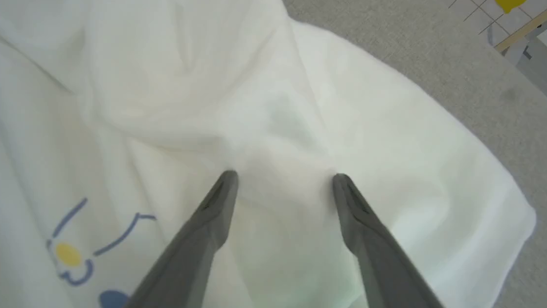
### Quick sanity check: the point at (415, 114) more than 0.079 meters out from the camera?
Yes.

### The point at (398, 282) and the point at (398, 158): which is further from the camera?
The point at (398, 158).

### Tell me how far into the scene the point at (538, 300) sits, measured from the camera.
0.135 meters.

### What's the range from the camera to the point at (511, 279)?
0.136 meters.

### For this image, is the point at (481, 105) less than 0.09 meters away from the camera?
No.

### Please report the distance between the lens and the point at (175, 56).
0.128 meters.

